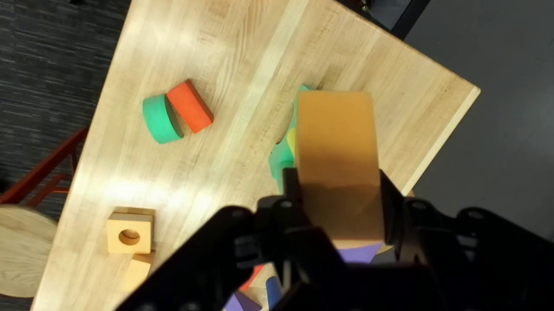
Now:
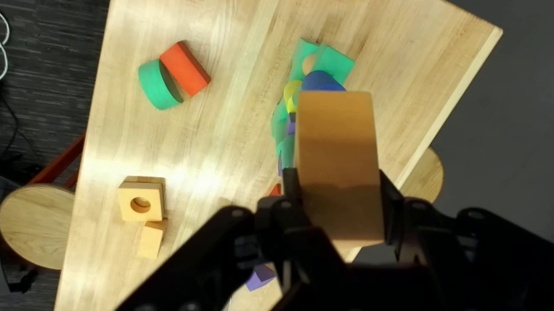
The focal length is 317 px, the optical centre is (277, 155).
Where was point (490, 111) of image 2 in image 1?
[455, 145]
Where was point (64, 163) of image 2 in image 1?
[35, 180]
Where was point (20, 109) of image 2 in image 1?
out of view
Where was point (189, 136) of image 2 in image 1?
[186, 169]
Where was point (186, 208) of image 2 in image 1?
[176, 241]
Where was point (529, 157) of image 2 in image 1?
[487, 189]
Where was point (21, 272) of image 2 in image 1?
out of view
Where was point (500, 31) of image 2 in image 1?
[478, 90]
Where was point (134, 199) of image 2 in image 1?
[123, 231]
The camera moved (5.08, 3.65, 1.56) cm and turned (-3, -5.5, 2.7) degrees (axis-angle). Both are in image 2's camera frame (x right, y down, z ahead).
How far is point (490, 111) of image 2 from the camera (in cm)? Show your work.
Same point in image 1: (455, 145)
Lens distortion: small
Corrected for the turn = (455, 145) rotated by (3, 5.5, -2.7) degrees = (497, 118)
Shift in x = 497 - 490 = 7 px, too small to triangulate
Estimated depth ~ 174.5 cm
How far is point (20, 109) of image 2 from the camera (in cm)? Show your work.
Same point in image 1: out of view, so can't triangulate
Estimated depth ~ 144.5 cm
